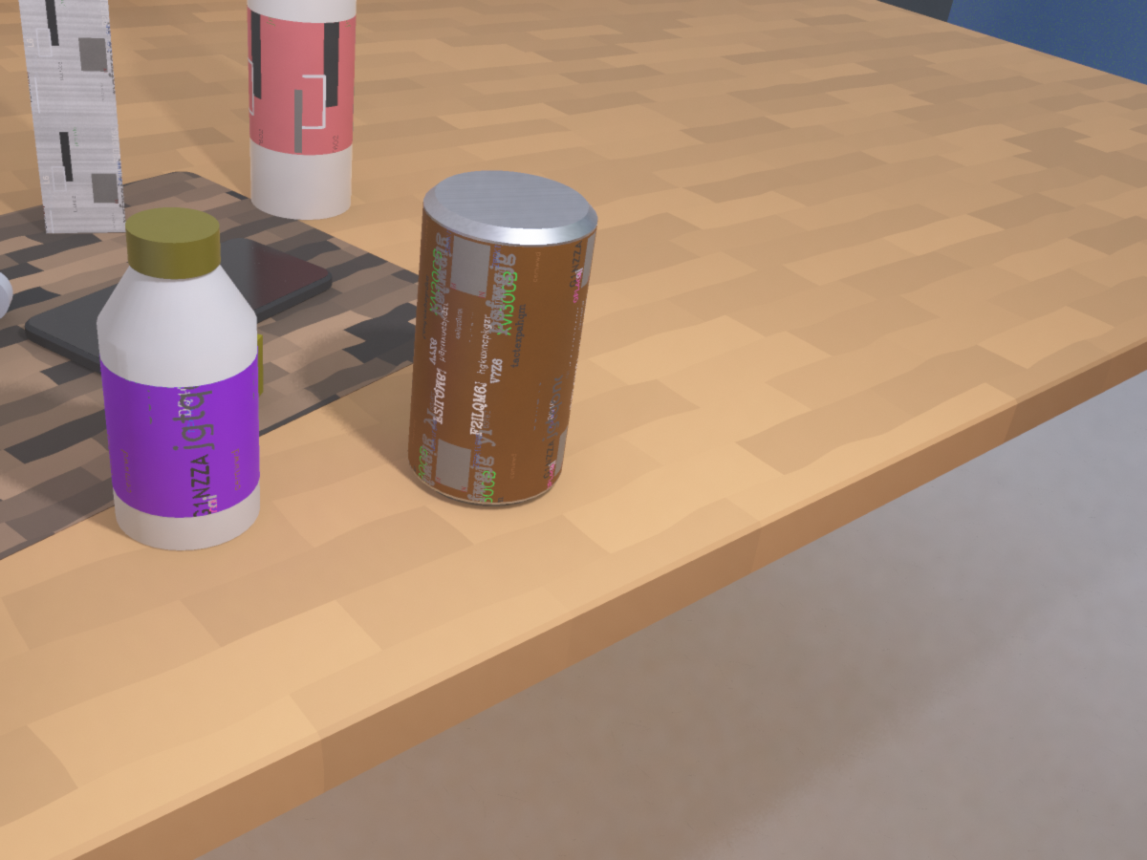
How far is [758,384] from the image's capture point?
23.64 inches

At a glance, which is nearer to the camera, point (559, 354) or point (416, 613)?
point (416, 613)

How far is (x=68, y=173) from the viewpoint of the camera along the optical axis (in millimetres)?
629

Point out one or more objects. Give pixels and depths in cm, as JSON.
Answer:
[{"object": "can", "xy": [497, 333], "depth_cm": 43.6}]

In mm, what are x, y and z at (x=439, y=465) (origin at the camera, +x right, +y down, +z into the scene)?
(-54, 14, 473)

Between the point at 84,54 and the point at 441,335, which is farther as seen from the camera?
the point at 84,54

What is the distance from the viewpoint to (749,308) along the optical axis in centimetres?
67.7

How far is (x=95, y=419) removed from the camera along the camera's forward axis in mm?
499

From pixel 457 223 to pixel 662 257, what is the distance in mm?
319

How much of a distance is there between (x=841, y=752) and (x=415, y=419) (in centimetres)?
114.5

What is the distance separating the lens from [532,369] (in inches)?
17.62

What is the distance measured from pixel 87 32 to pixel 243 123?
0.782ft

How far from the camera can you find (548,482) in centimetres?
48.7

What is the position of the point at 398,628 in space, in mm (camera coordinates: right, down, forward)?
(-62, 70, 414)

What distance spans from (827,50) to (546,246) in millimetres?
941

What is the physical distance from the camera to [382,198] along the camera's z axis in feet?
2.46

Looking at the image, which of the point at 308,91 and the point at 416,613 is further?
the point at 308,91

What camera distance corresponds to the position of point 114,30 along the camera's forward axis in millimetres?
987
